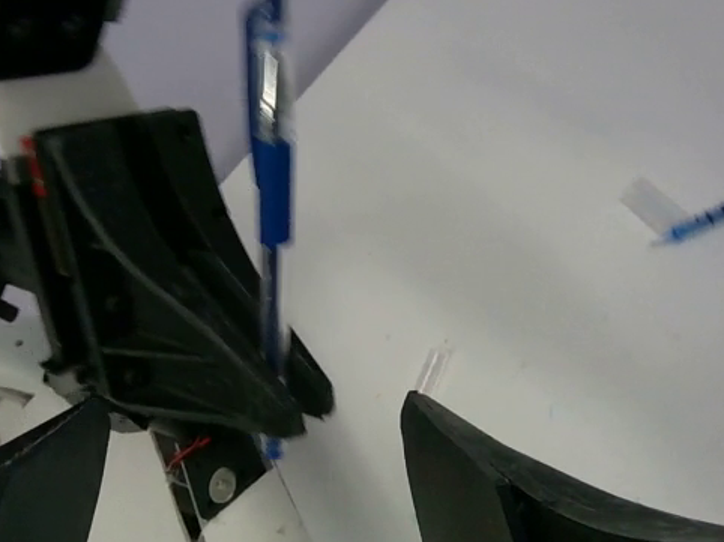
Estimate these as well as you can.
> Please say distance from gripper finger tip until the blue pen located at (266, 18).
9.0 cm.
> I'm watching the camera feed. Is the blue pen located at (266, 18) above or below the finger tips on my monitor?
Above.
